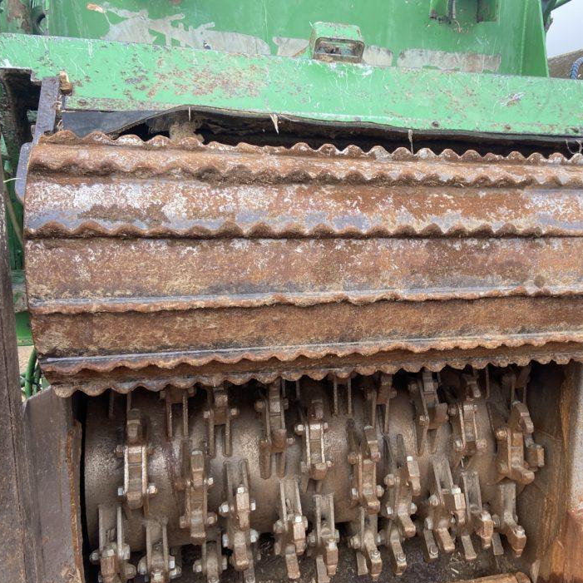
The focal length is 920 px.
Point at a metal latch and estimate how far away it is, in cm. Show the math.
Location: (336, 42)
Edges: (310, 38), (365, 47)
Span in the image = √((365 − 310)² + (47 − 38)²) = 56 px
Real span ≈ 15.2 cm
Depth = focal length × real span ÷ span in the image = 920 × 15.2 ÷ 56 = 249.7 cm
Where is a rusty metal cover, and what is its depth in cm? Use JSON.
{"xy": [342, 259], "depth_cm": 186.6}
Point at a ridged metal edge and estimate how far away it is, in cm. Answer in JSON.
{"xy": [340, 293], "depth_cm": 186.7}
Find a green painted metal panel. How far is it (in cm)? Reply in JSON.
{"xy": [300, 89], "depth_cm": 233.5}
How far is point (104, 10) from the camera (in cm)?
273.7
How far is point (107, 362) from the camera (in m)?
1.808
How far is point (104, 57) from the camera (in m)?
2.215
